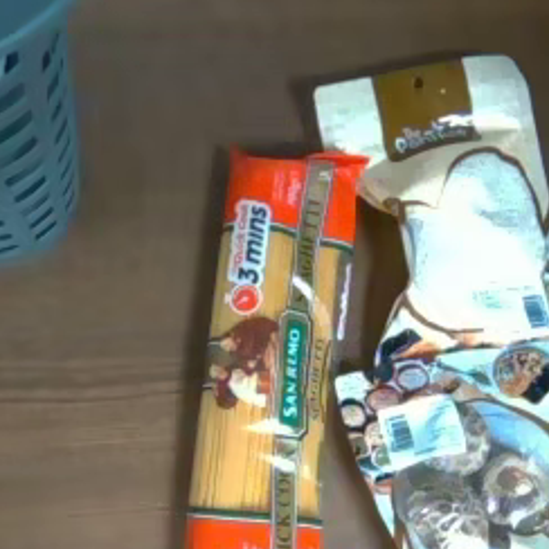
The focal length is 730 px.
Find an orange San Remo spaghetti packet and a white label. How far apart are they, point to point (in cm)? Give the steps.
Orange San Remo spaghetti packet: at (255, 525), depth: about 42.7 cm
White label: at (421, 424), depth: about 46.5 cm
Difference across the image: about 11.9 cm
Depth difference = 46.5 - 42.7 = 3.8 cm
Distance = sqrt(difference across the image^2 + depth difference^2) = sqrt(11.9^2 + 3.8^2) = 12.5 cm
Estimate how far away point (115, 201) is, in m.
0.496
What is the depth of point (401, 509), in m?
0.451
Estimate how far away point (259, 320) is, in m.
0.452
